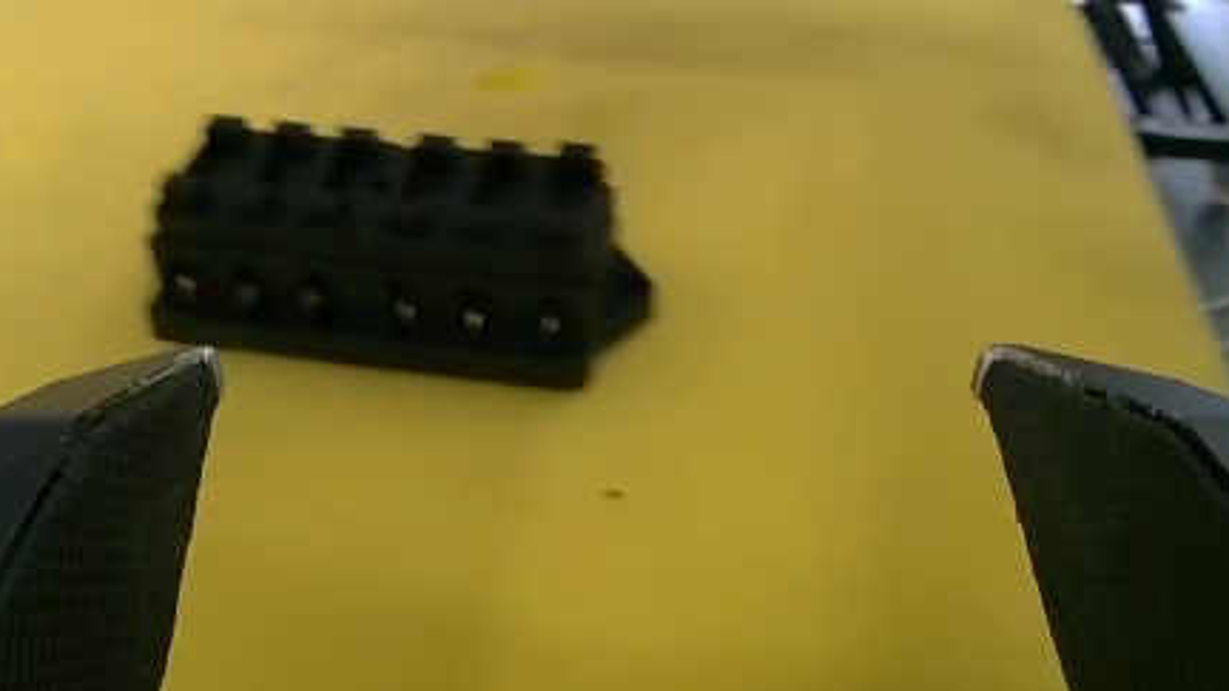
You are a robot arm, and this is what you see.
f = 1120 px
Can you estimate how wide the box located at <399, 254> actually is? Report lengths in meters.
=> For the box located at <399, 254>, the width is 0.05 m.
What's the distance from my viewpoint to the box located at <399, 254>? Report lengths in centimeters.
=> From the lens, the box located at <399, 254> is about 21 cm away.
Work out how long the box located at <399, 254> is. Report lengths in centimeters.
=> The longest side of the box located at <399, 254> is approximately 10 cm.
